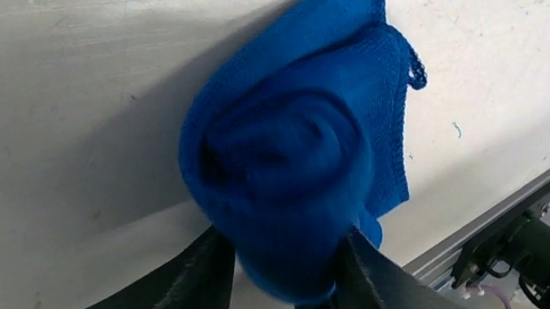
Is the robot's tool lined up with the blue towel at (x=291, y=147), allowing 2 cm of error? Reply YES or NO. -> NO.
